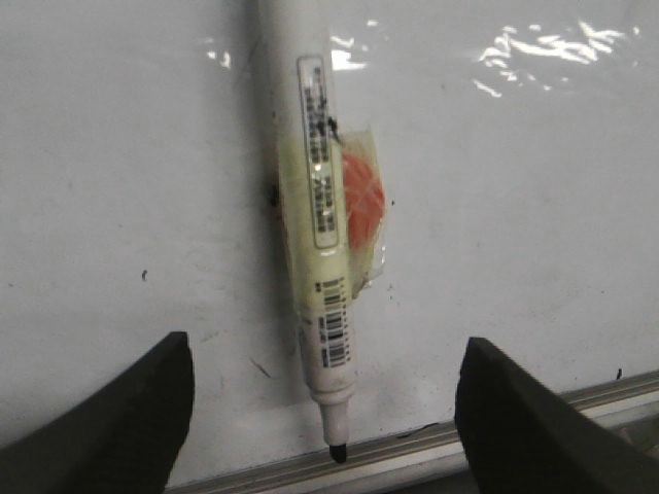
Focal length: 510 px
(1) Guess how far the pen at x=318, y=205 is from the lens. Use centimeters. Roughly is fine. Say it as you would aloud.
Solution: Twelve centimetres
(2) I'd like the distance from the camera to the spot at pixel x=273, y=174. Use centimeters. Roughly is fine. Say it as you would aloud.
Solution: Fourteen centimetres
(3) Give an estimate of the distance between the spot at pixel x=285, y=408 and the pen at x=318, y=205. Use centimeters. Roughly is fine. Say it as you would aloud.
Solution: Eight centimetres
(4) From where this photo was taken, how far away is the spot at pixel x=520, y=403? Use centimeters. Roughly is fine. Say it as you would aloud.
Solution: Nine centimetres
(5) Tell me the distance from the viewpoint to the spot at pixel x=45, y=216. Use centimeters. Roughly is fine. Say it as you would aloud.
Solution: Thirteen centimetres
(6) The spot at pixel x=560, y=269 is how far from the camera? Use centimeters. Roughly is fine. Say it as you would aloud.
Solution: Eighteen centimetres
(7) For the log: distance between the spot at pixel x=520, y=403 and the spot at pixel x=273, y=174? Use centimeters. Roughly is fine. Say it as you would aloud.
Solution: Nine centimetres
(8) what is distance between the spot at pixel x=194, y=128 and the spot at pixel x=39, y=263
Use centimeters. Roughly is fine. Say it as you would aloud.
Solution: Five centimetres
